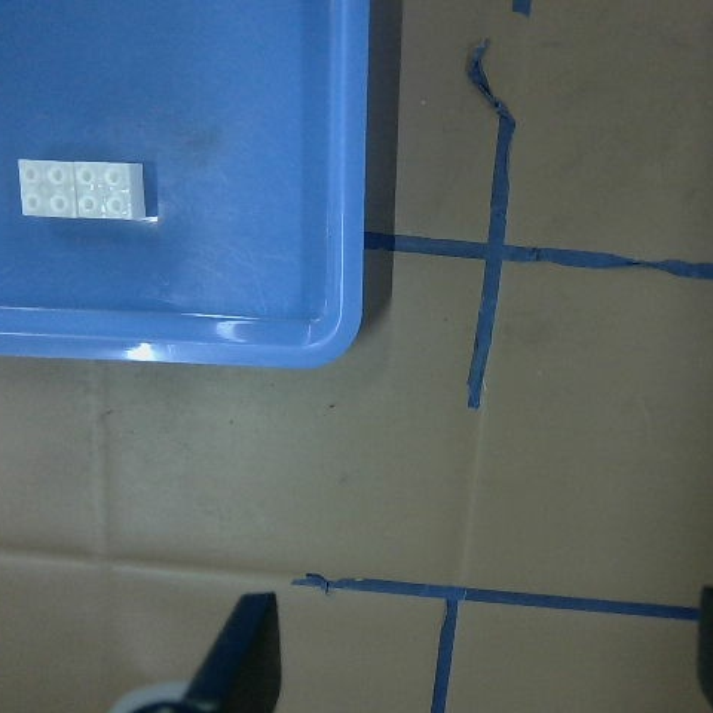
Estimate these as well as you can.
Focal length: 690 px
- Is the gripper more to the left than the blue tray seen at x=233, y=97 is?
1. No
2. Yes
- 1
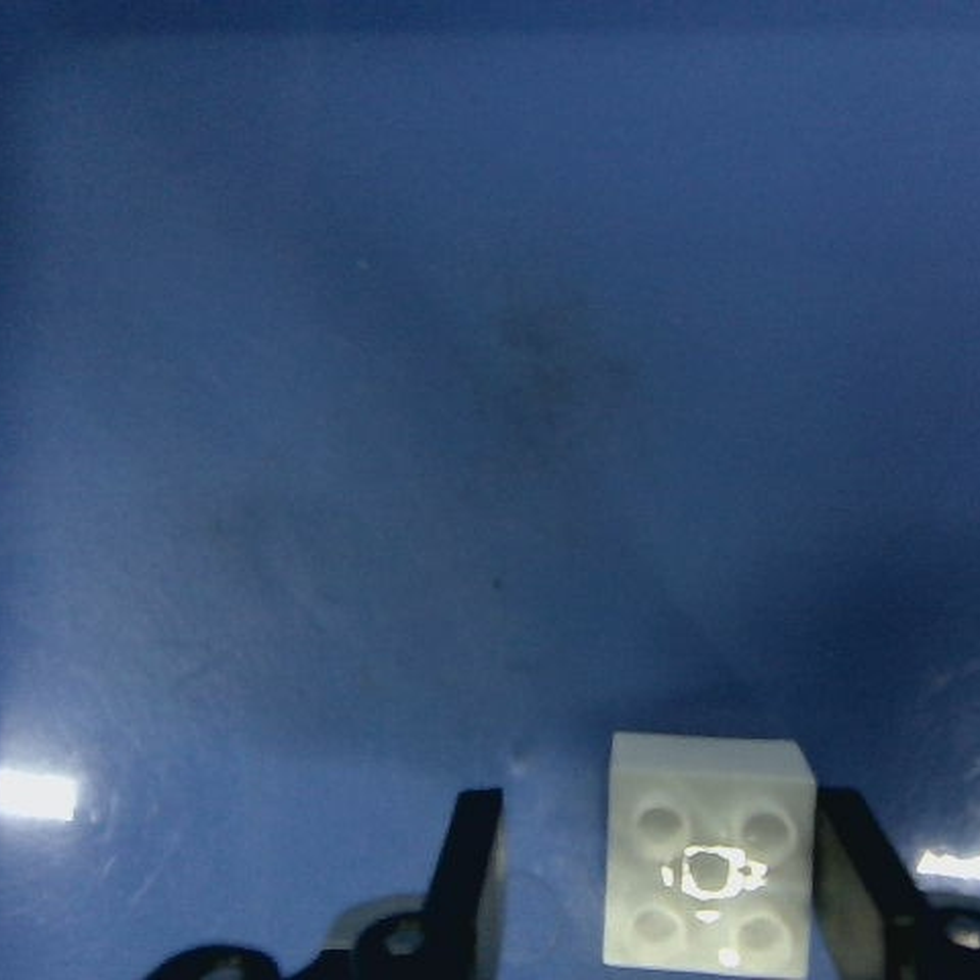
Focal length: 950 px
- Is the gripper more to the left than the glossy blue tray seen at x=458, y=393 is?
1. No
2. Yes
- 1
